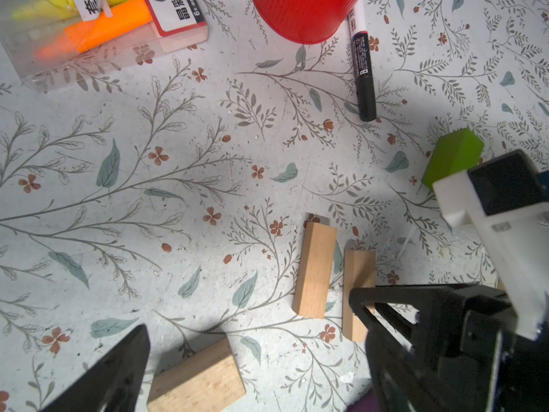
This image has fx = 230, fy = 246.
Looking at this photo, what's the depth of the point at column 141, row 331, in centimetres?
8.6 centimetres
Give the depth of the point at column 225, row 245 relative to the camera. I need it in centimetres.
19.4 centimetres
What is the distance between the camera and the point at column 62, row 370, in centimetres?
14.9 centimetres
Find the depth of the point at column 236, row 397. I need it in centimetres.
16.4 centimetres
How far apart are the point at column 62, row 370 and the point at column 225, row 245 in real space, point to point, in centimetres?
13.7 centimetres
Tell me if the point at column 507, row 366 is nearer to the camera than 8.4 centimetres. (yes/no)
no
